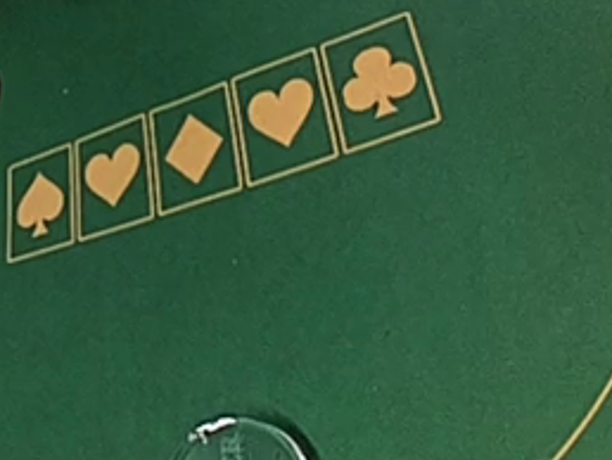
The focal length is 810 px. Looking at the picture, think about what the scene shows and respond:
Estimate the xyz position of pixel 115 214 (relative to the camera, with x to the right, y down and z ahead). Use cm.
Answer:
(-8.9, -0.7, 37.2)

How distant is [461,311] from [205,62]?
0.565 ft

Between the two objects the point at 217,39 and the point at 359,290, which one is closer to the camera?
the point at 359,290

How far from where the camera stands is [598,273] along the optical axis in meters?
0.282

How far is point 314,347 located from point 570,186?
0.115m

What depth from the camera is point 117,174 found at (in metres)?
0.380

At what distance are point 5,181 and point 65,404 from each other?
13.0 centimetres

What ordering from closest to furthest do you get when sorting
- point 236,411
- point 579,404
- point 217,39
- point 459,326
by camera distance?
point 579,404 < point 459,326 < point 236,411 < point 217,39

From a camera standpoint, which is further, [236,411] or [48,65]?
[48,65]

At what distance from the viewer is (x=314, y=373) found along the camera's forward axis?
312 mm

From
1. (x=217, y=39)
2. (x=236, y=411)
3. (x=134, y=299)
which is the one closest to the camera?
(x=236, y=411)

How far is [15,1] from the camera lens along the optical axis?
451mm

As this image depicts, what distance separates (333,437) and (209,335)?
0.227 feet

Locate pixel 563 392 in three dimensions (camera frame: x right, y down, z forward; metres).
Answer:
(0.091, 0.058, 0.275)

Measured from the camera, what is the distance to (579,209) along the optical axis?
0.956 feet

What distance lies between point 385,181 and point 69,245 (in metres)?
0.156

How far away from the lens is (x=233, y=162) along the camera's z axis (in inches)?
13.99

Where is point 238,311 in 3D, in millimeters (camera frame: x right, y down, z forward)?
(-27, 34, 333)

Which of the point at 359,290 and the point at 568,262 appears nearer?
the point at 568,262

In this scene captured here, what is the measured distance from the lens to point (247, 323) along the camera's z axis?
330mm

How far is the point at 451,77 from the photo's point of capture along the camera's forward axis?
32.6 centimetres

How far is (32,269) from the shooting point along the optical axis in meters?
0.383

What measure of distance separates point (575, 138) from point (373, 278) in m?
0.094
